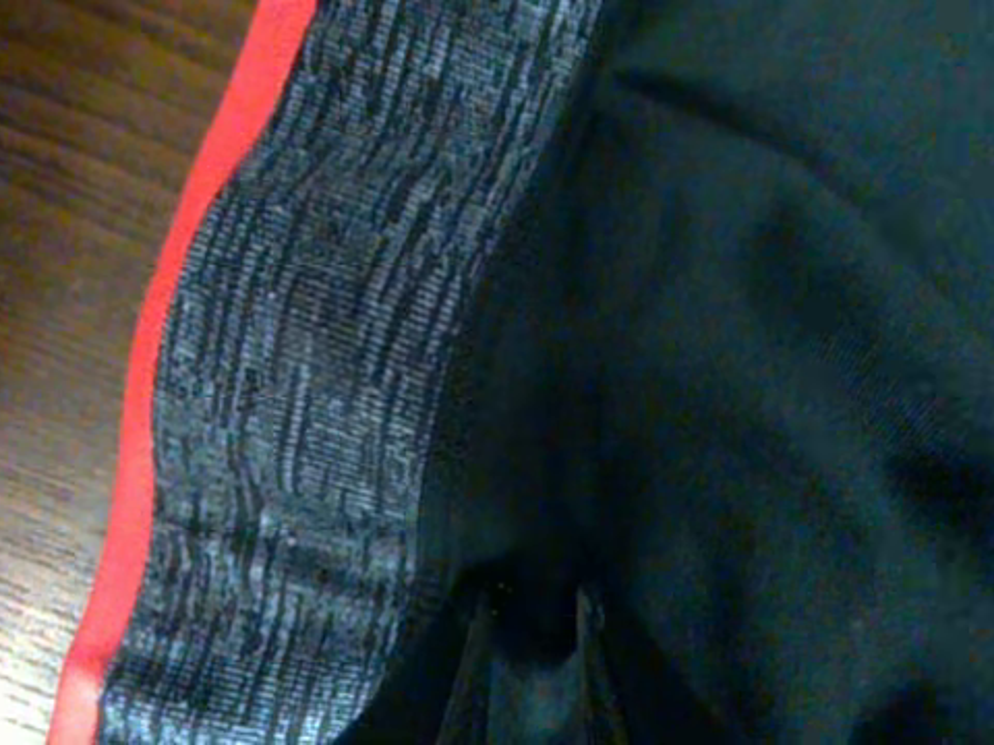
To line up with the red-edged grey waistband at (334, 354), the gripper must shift left.
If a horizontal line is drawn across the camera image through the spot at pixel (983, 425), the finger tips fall below it.
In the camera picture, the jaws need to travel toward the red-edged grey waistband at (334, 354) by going up.
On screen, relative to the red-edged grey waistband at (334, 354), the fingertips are lower.
